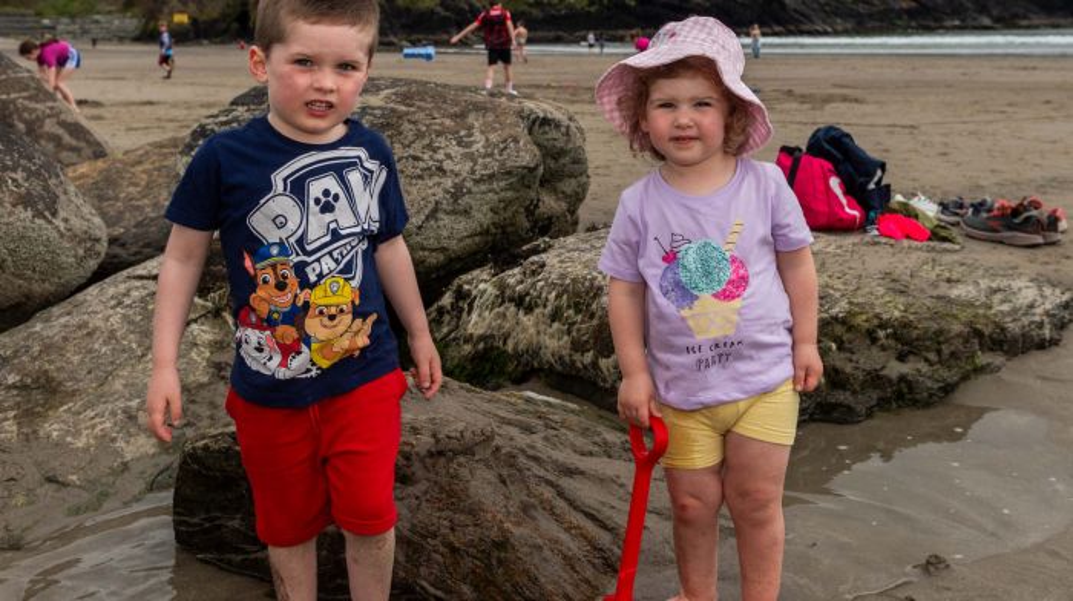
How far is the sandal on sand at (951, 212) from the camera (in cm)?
665.6
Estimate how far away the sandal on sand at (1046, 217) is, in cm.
613.3
